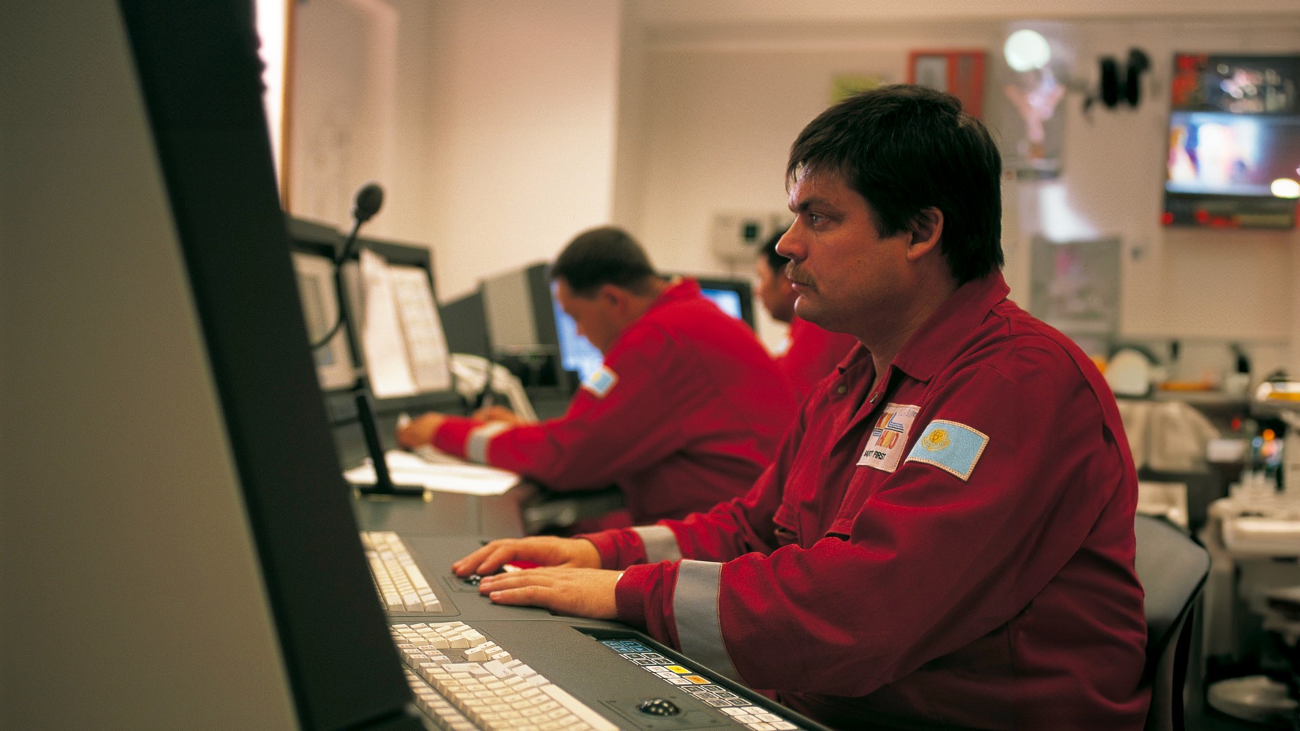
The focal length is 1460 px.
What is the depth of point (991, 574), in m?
1.524
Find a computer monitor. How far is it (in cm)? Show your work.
Position in the image: (593, 358)
Edges: (559, 348), (751, 290)
Size in pixels = sqrt((751 - 559)^2 + (348 - 290)^2) = 201 px
Actual size: about 50.0 cm
Depth = focal length * actual size / size in pixels = 1460 * 50.0 / 201 = 363.2 cm
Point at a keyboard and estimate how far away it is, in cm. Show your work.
Position in the image: (398, 575)
Edges: (367, 531), (424, 613)
Size in pixels = sqrt((424 - 367)^2 + (613 - 531)^2) = 100 px
Actual size: about 11.0 cm
Depth = focal length * actual size / size in pixels = 1460 * 11.0 / 100 = 160.6 cm
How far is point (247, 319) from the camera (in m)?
1.090
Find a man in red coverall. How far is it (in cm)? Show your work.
Position in the image: (640, 396)
Edges: (398, 431), (780, 380)
Size in pixels = sqrt((780 - 398)^2 + (431 - 380)^2) = 385 px
Actual size: about 70.2 cm
Depth = focal length * actual size / size in pixels = 1460 * 70.2 / 385 = 266.2 cm
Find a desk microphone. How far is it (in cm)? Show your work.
Position in the image: (354, 342)
Edges: (357, 191), (377, 493)
Size in pixels = sqrt((377 - 357)^2 + (493 - 191)^2) = 303 px
Actual size: about 49.0 cm
Depth = focal length * actual size / size in pixels = 1460 * 49.0 / 303 = 236.1 cm
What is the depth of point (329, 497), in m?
1.123
